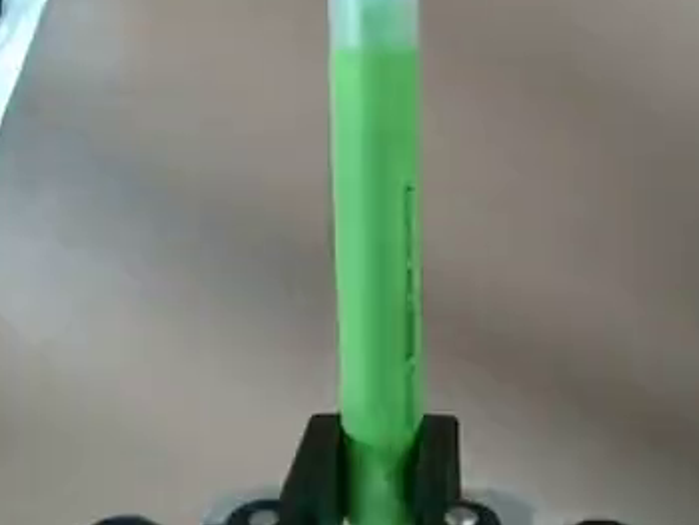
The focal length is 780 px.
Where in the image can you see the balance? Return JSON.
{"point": null}
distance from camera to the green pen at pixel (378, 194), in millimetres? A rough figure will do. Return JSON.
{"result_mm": 130}
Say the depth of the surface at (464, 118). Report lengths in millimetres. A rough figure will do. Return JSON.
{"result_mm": 507}
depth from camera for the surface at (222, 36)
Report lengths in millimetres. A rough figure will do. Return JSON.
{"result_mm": 551}
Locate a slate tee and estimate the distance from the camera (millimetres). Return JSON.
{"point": null, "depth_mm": null}
